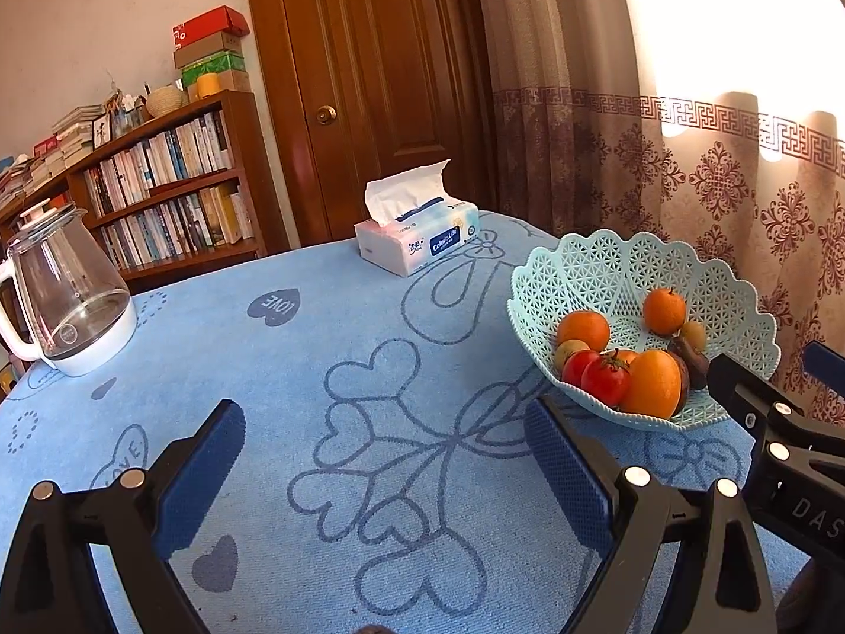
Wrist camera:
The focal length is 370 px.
> If the only one of the tissue pack and the small red tomato located at <580, 361> left unmoved is the one nearest the lens, is the small red tomato located at <580, 361> left unmoved?
yes
> From the camera's view, is the claim 'the small red tomato located at <580, 361> is not left of the tissue pack' mistaken?
no
> Is it wrong to say the small red tomato located at <580, 361> isn't to the left of the tissue pack?
no
> If the photo were rotated a quarter turn counterclockwise, would the light blue lattice basket located at <603, 272> end up nearer the top or bottom?
top
